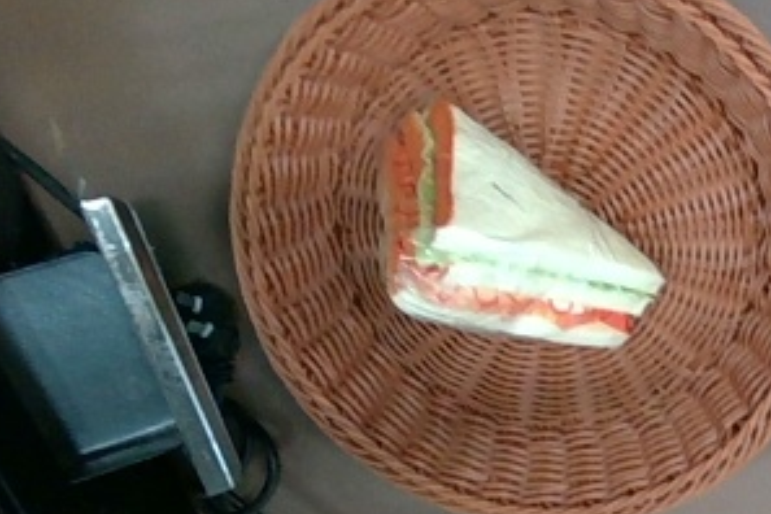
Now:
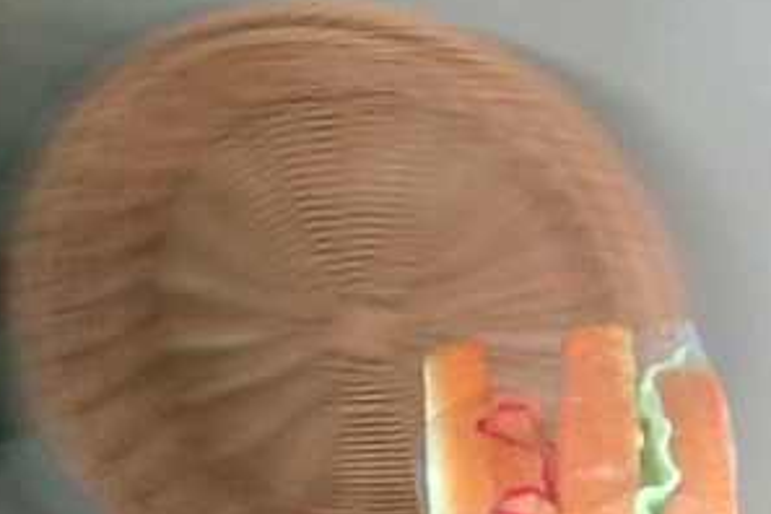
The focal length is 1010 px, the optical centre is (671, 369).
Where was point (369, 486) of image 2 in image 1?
[589, 390]
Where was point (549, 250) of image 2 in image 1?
[682, 108]
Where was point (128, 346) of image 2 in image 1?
[351, 326]
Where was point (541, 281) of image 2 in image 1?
[684, 140]
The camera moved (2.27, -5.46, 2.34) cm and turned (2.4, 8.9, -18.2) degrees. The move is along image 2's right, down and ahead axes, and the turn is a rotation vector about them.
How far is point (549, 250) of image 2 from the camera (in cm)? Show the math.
In image 1: (682, 108)
Lens distortion: small
Without the rotation = (682, 108) rotated by (-2.4, -8.9, 18.2) degrees = (602, 143)
Parallax in y = 143 - 250 = -107 px
Pixels from centre = 143 - 369 = -226 px
Depth = (focal length * move down - pixels from centre * move ahead) / parallax = (1010 * (-5.46) - (-226) * 2.34) / (-107) = (-5514.6 - (-528.84)) / (-107) = -4985.76 / (-107) = 46.6 cm
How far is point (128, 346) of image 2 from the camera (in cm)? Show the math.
In image 1: (351, 326)
Lens distortion: small
Without the rotation = (351, 326) rotated by (-2.4, -8.9, 18.2) degrees = (197, 237)
Parallax in y = 237 - 346 = -109 px
Pixels from centre = 237 - 369 = -132 px
Depth = (focal length * move down - pixels from centre * move ahead) / parallax = (1010 * (-5.46) - (-132) * 2.34) / (-109) = (-5514.6 - (-308.88)) / (-109) = -5205.72 / (-109) = 47.8 cm
